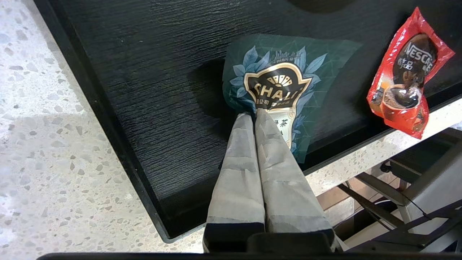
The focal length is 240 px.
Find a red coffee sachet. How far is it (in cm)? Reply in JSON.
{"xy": [417, 54], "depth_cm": 17.8}
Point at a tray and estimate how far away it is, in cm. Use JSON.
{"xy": [143, 46], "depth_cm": 12.0}
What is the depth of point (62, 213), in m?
0.13
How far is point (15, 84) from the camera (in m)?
0.11
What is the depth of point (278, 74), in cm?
12.2
